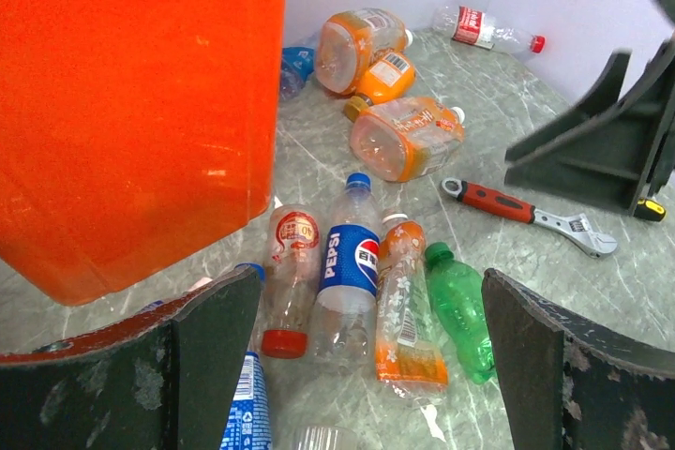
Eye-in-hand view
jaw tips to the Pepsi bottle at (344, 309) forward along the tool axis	9 centimeters.
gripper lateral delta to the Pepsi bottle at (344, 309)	Left 3 centimeters.
